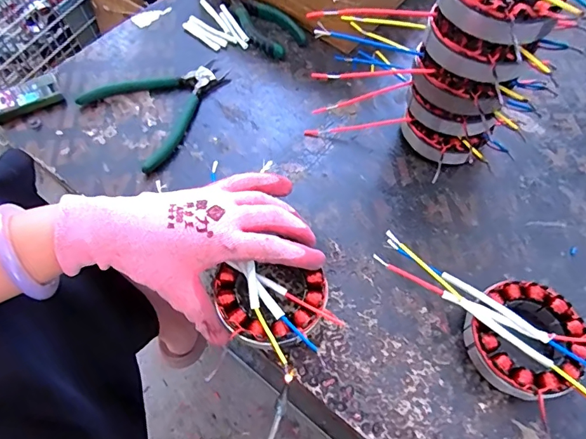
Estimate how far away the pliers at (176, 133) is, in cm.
44.5
